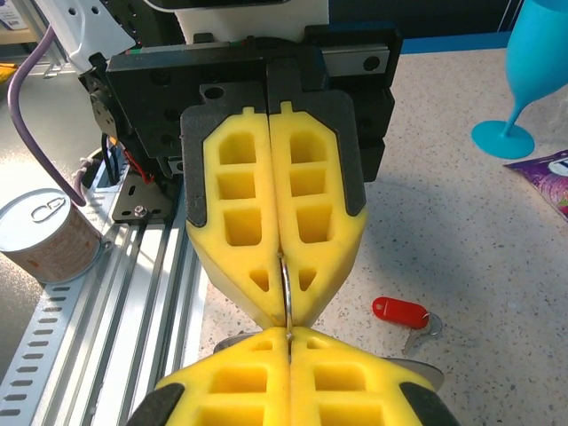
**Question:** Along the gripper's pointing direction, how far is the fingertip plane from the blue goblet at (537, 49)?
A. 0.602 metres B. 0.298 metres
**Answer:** B.

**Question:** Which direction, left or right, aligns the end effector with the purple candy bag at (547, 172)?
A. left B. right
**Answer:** B.

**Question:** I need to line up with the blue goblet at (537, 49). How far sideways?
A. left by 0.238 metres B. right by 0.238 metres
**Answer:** B.

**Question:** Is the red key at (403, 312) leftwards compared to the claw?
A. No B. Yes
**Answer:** A.

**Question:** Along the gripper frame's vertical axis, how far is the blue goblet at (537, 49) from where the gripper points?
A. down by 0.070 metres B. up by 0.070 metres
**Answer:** B.

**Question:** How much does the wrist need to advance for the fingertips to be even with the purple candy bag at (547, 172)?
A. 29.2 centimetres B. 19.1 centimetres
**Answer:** A.

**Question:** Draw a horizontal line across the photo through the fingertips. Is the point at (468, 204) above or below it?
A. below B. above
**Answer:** B.

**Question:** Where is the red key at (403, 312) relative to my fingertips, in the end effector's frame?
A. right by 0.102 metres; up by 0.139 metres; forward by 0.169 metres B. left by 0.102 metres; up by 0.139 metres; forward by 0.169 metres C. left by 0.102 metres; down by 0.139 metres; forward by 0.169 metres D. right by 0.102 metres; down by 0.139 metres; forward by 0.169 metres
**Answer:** D.

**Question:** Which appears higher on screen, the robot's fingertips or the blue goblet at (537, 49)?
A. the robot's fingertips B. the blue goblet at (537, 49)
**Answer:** B.

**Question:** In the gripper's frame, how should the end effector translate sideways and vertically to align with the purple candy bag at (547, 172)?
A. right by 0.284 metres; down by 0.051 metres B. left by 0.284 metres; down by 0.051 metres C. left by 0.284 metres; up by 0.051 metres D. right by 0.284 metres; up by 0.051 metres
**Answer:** A.

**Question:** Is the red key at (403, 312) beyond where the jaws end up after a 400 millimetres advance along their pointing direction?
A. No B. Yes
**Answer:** A.

